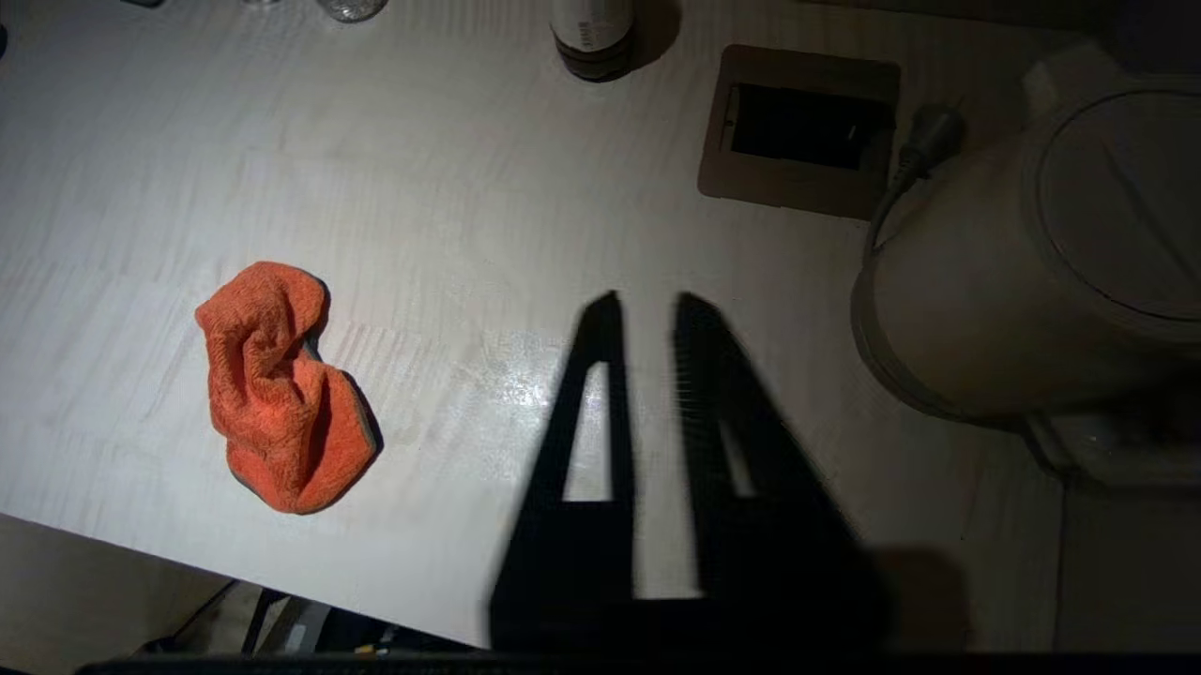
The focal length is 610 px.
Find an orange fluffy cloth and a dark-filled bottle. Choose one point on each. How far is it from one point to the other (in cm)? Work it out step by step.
Orange fluffy cloth: at (289, 411), depth ≈ 39.6 cm
Dark-filled bottle: at (589, 52), depth ≈ 45.7 cm
Offset across the image ≈ 32.7 cm
Depth offset = 45.7 − 39.6 = 6.1 cm
Straight-line distance = √(offset across the image² + depth offset²) = √(32.7² + 6.1²) = 33.3 cm
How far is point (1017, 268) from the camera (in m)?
0.257
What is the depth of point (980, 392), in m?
0.337
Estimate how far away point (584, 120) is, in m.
0.485
